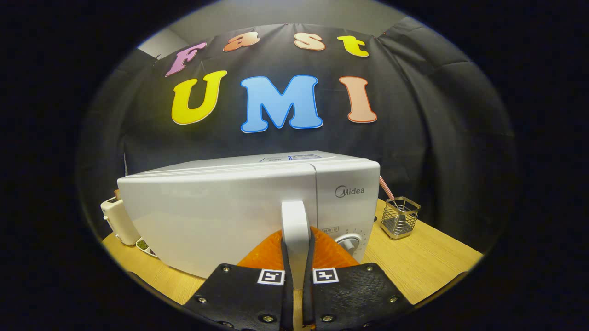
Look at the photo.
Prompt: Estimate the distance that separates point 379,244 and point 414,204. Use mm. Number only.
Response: 150

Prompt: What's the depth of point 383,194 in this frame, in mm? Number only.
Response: 618

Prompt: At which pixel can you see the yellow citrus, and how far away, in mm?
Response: Not in the image.

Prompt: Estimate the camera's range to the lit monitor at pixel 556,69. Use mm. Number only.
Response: Not visible.

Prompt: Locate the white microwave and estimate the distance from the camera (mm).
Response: 239,211, 129 mm

